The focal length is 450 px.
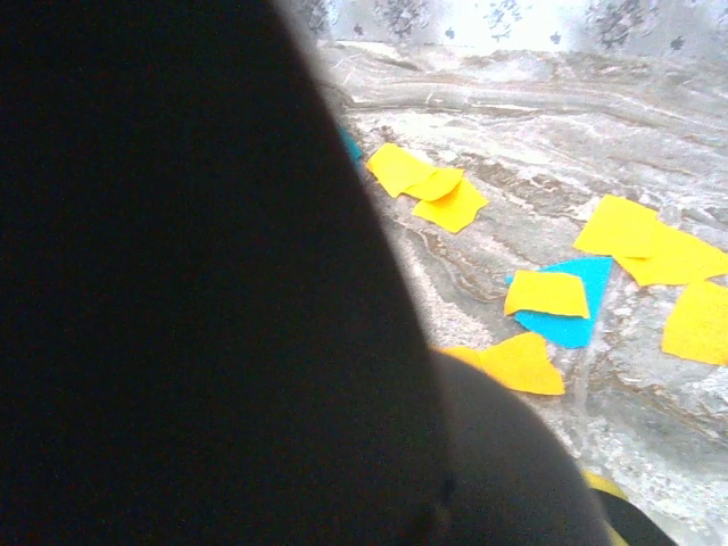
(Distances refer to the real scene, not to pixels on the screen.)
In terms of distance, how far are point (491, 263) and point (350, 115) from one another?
0.24 m

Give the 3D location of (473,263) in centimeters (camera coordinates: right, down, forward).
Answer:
(8.3, -0.8, 34.1)

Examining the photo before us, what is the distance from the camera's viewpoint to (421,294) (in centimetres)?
33.2

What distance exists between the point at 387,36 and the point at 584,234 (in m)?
0.36

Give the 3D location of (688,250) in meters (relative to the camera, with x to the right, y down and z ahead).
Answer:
(0.236, -0.017, 0.321)

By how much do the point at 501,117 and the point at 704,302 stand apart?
0.24 meters

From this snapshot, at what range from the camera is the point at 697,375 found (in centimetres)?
27.0

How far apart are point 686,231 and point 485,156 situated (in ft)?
0.56

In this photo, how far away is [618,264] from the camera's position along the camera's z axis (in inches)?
12.70

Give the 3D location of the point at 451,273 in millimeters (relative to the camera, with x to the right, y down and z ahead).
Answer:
(65, 0, 338)

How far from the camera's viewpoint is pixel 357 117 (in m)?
0.47

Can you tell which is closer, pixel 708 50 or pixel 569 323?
pixel 569 323

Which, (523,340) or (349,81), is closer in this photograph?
(523,340)

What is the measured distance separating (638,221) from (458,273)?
0.15 metres

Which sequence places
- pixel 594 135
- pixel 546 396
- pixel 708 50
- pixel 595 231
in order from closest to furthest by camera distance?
pixel 546 396
pixel 595 231
pixel 594 135
pixel 708 50

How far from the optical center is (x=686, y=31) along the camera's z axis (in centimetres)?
43.5

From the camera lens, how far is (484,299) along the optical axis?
32.2 centimetres

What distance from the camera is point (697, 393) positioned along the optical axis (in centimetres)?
26.4

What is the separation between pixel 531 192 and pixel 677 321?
14.6 centimetres

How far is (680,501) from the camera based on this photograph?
0.769 feet

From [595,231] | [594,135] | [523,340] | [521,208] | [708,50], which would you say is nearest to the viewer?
[523,340]

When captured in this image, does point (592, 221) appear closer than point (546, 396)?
No

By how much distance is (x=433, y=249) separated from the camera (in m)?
0.35
